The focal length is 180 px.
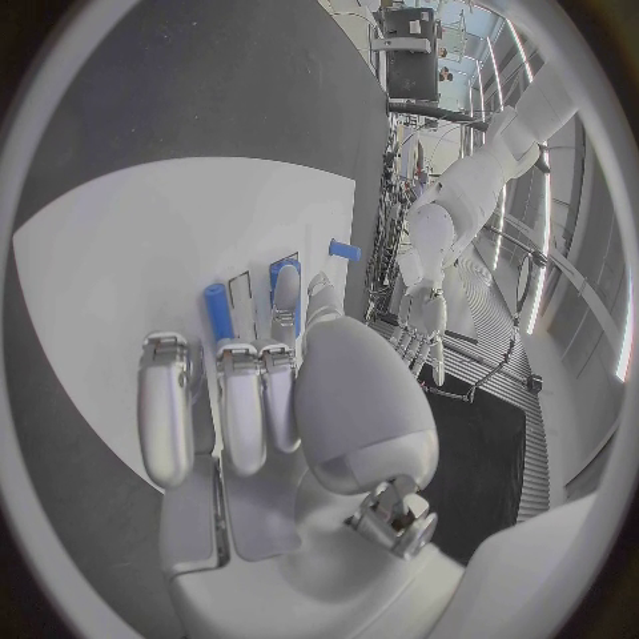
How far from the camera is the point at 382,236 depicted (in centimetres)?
58.2

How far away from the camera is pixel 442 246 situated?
0.242m

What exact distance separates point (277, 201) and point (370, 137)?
333 mm

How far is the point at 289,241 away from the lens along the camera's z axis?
0.577ft

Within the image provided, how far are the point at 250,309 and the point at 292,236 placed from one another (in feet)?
0.244

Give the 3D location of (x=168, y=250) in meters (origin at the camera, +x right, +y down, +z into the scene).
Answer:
(-0.084, -0.031, 0.081)

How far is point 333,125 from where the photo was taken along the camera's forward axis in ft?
0.619

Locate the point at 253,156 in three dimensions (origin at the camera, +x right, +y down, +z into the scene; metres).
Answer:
(-0.046, -0.100, 0.113)

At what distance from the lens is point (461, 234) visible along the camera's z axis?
254 mm

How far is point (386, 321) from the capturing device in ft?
3.157

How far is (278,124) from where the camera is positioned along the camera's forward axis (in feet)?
0.399

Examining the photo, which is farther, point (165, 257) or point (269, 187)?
point (269, 187)

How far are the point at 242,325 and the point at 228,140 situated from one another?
115mm

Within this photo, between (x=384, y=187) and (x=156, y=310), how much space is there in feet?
2.063

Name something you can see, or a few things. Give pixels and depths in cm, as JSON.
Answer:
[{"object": "blue cylinder", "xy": [216, 309], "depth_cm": 10.5}]

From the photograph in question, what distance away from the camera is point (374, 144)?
345 millimetres

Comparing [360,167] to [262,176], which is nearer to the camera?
[262,176]
